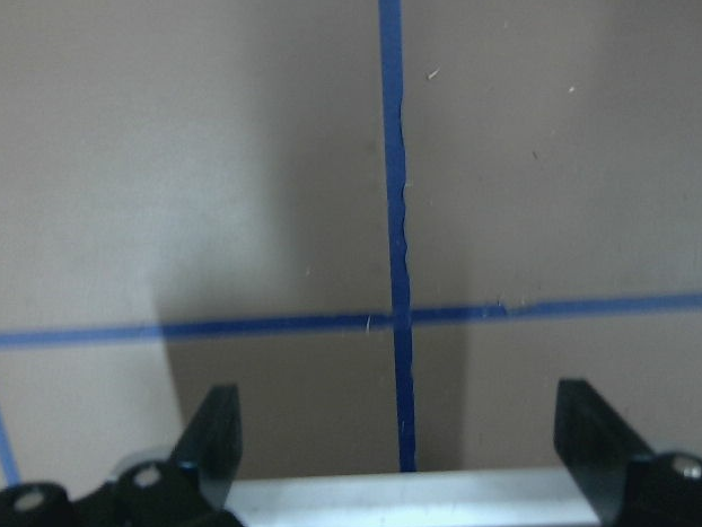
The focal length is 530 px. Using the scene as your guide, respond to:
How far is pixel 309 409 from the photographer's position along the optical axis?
30.2 centimetres

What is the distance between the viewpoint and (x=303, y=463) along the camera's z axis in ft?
1.028

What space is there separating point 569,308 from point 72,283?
0.265 m

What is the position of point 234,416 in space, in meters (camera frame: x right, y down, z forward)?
(-0.031, 0.041, 0.140)

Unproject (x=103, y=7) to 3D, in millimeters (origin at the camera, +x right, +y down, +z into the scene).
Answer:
(-114, -118, 243)

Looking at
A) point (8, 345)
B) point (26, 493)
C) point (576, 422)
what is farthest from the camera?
point (8, 345)

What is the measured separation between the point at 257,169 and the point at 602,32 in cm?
17.4

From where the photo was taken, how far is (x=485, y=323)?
0.283 metres

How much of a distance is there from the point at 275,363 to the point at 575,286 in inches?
6.54

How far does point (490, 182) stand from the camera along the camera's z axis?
260 millimetres

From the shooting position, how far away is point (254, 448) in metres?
0.311

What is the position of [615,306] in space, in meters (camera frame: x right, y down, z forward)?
(0.140, 0.023, 0.277)

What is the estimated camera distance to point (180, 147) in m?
0.261

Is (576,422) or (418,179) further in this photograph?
(418,179)

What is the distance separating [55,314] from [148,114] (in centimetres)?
12.3

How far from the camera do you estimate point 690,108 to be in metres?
0.246

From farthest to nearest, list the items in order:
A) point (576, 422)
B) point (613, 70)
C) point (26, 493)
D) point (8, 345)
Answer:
1. point (8, 345)
2. point (613, 70)
3. point (576, 422)
4. point (26, 493)

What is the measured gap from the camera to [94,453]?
12.45 inches

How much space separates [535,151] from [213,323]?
0.189 meters

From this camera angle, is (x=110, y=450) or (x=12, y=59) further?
(x=110, y=450)

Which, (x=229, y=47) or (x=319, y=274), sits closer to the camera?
(x=229, y=47)

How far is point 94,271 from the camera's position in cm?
28.2

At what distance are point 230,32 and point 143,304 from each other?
5.79 inches
